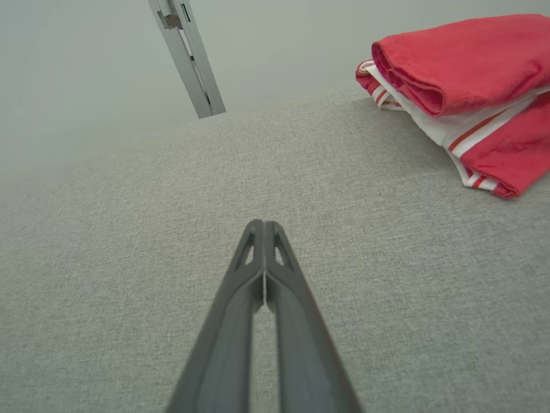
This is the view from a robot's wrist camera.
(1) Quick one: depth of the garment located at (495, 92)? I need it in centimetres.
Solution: 18 centimetres.
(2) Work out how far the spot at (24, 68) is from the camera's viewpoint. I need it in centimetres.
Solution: 62 centimetres.
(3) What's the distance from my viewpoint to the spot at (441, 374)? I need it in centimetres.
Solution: 13 centimetres.
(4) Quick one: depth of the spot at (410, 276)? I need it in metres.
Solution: 0.17 metres.
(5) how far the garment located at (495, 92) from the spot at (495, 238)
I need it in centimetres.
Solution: 9 centimetres.
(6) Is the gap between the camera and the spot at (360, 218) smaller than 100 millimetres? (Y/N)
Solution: N.
